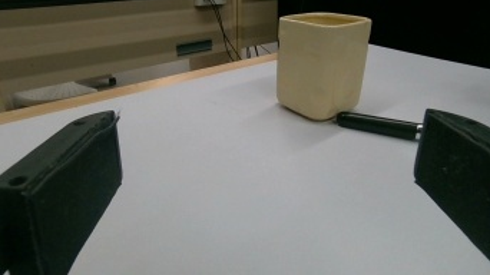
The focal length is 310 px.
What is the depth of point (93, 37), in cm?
134.8
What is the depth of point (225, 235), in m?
0.21
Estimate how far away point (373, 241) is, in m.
0.20
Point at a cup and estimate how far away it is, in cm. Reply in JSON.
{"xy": [323, 49], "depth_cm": 31.5}
